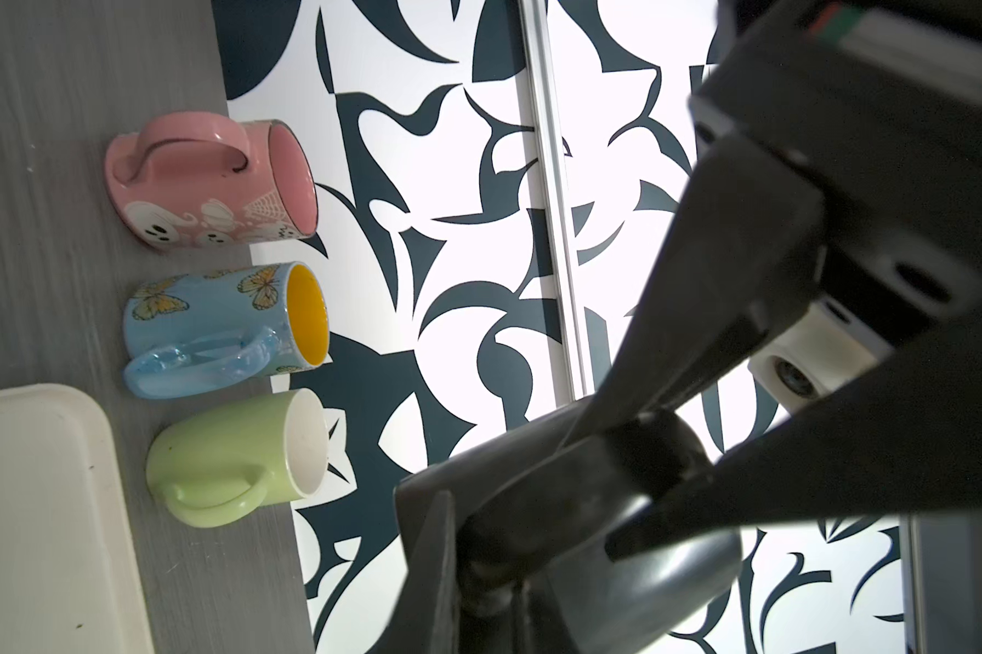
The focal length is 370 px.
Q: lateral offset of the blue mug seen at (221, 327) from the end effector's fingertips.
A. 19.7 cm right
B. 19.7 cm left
B
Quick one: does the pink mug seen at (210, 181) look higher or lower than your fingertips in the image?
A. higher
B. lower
A
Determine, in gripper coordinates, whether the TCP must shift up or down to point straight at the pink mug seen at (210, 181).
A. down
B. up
B
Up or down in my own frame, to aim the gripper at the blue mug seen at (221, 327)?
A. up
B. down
B
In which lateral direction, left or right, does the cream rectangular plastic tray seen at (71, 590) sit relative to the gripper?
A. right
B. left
B
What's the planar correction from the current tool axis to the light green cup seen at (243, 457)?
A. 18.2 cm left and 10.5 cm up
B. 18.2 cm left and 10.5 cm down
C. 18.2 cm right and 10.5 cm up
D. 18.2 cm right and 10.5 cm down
B
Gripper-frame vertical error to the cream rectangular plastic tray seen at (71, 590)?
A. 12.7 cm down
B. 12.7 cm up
A
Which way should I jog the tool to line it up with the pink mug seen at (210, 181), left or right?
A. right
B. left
B
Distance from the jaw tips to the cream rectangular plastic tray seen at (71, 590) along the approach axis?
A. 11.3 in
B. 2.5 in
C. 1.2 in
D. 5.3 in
B
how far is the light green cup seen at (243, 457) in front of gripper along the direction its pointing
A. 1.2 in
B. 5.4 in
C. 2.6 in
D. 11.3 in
B
